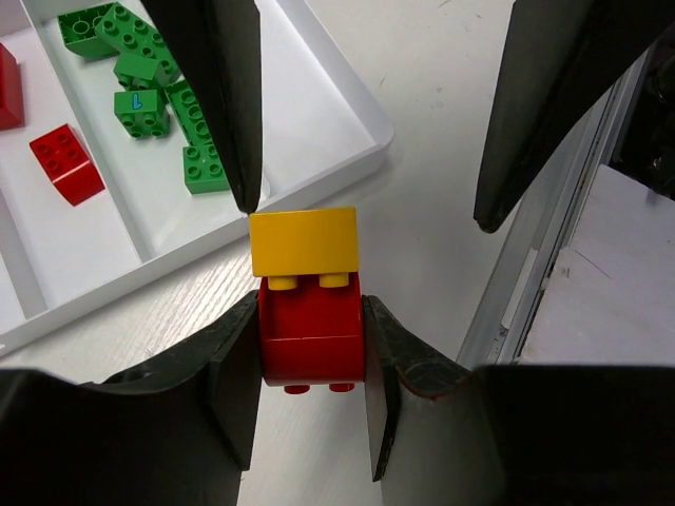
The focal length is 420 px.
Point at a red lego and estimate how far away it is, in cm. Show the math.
Pixel: (69, 168)
Edges: (47, 133), (87, 197)
Size in pixels = sqrt((87 - 47)^2 + (197 - 133)^2) = 75 px
Real size ≈ 5.7 cm
Distance = focal length * real size / size in pixels = 420 * 5.7 / 75 = 31.9 cm
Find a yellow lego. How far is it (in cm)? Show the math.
Pixel: (296, 242)
Edges: (252, 253), (356, 246)
Size in pixels = sqrt((356 - 252)^2 + (253 - 246)^2) = 104 px
Real size ≈ 3.1 cm
Distance = focal length * real size / size in pixels = 420 * 3.1 / 104 = 12.5 cm
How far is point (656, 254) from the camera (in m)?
0.343
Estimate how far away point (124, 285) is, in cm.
28.7
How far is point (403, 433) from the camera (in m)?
0.065
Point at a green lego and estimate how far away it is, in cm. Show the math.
Pixel: (203, 168)
Edges: (202, 144), (208, 192)
Size in pixels = sqrt((208 - 202)^2 + (192 - 144)^2) = 48 px
Real size ≈ 3.7 cm
Distance = focal length * real size / size in pixels = 420 * 3.7 / 48 = 32.4 cm
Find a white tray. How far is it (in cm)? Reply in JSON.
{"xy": [71, 258], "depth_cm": 30.9}
